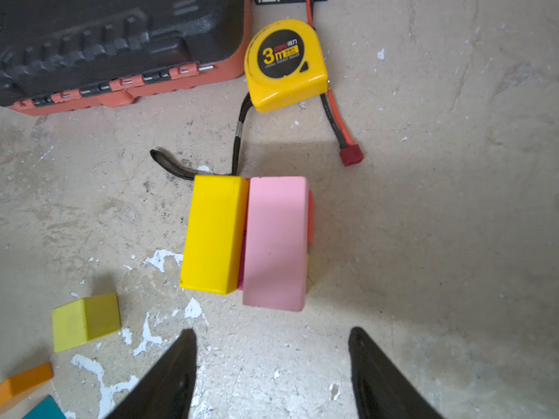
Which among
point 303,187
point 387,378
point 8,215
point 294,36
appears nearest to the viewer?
point 387,378

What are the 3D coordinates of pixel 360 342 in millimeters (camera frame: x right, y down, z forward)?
(28, 43, 84)

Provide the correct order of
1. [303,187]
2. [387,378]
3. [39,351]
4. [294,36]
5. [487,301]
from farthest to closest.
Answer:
[39,351] > [294,36] > [487,301] > [303,187] > [387,378]

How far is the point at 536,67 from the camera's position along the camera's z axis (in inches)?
6.25

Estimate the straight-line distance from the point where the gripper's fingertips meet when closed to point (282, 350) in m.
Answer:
0.079

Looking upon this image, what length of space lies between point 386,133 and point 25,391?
1.102 feet

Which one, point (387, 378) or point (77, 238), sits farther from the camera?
point (77, 238)

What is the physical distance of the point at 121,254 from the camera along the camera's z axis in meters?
0.203

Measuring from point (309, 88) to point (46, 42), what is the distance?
0.213 m

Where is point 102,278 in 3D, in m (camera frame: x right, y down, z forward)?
(-0.157, 0.057, 0.203)

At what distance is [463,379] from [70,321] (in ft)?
0.857

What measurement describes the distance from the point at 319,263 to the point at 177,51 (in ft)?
0.563

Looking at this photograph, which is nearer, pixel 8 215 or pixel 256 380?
pixel 256 380

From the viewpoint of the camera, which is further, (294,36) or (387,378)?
(294,36)

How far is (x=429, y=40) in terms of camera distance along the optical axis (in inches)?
6.95

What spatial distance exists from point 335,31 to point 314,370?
0.240 m

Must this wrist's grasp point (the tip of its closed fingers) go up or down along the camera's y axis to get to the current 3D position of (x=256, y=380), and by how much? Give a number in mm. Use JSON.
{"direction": "down", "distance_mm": 61}

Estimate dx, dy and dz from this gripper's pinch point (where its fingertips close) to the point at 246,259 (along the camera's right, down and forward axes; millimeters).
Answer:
(-12, -26, 24)

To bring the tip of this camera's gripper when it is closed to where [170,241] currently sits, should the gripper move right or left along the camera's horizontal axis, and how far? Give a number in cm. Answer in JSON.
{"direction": "left", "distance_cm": 8.7}

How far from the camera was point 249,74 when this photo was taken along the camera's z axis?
6.87 inches

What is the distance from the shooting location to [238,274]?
0.419ft

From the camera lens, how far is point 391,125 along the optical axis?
0.564 feet

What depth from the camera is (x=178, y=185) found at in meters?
0.202

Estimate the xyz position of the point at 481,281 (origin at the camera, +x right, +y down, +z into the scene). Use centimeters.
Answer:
(12.1, 4.0, 14.6)

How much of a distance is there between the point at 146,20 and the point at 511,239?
0.271 meters

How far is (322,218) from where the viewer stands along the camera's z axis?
0.561 feet

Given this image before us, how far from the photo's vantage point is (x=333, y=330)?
158 millimetres
